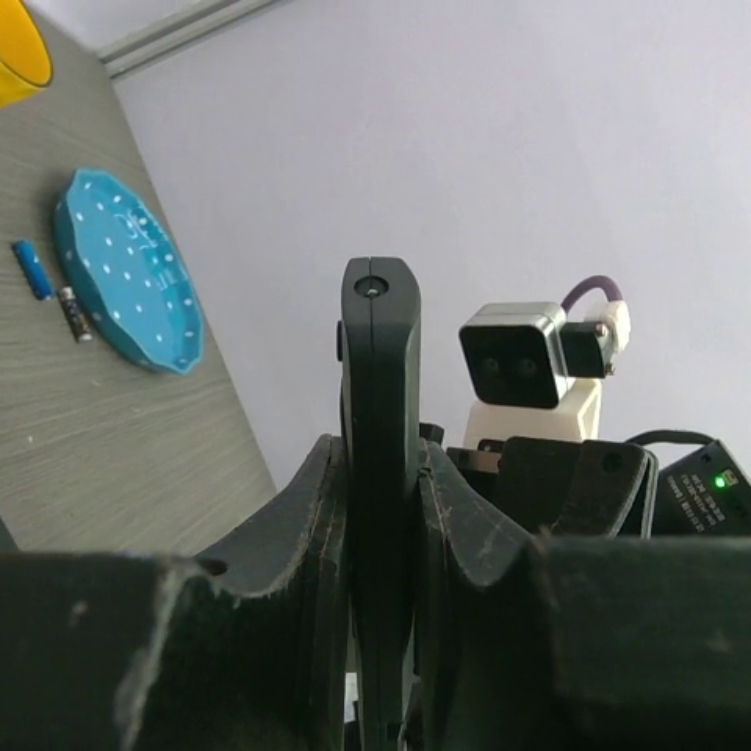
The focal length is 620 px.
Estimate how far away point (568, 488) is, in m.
0.228
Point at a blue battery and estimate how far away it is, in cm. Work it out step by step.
Pixel: (24, 249)
Endpoints: (19, 241), (46, 298)
Span in the image = √((46 - 19)² + (298 - 241)²) = 63 px
Real span ≈ 4.3 cm
Distance from the camera = focal length × real span / span in the image = 620 × 4.3 / 63 = 42.3 cm
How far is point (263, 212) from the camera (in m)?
0.763
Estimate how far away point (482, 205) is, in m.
0.750
